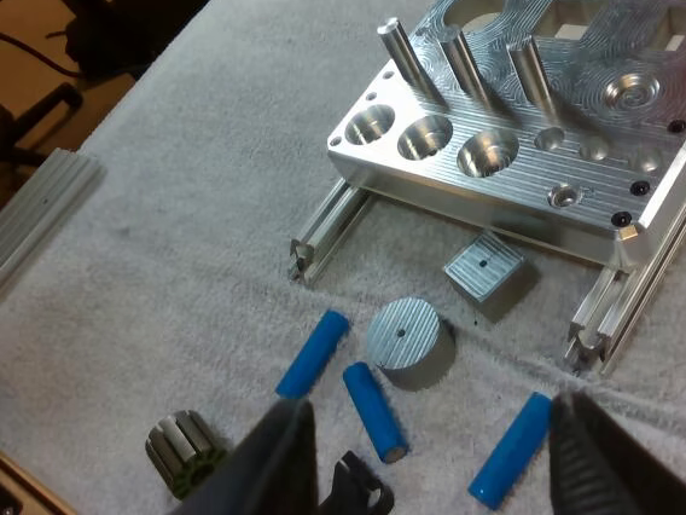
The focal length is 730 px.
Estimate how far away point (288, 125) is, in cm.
67.0
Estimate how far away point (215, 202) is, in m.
0.644
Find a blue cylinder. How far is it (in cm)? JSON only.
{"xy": [364, 388], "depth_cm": 44.8}
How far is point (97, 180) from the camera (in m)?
0.740
